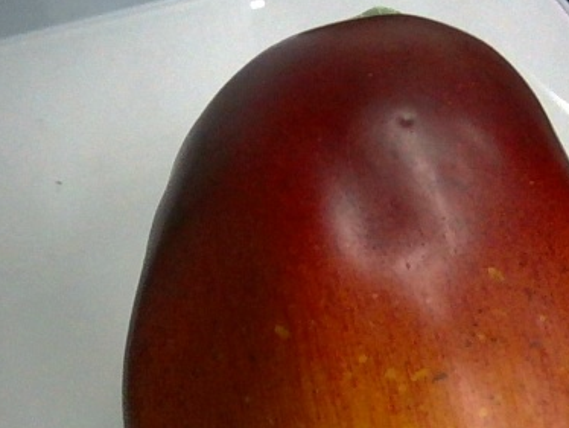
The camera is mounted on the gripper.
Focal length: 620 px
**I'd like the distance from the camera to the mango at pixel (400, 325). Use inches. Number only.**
2.4

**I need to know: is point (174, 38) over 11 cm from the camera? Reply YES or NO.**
YES

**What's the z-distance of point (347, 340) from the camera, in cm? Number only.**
6.2

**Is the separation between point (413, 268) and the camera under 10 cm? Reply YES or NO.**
YES

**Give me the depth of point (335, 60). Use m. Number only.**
0.078

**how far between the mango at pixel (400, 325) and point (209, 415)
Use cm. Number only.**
2.1

